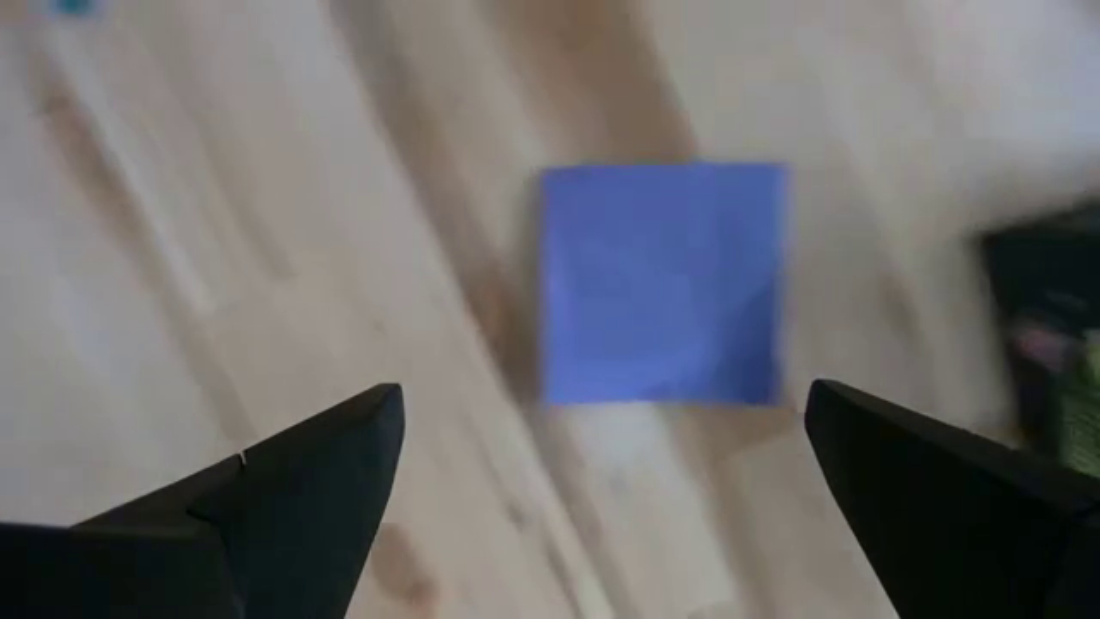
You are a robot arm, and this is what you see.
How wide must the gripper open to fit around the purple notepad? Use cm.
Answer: 7.4 centimetres
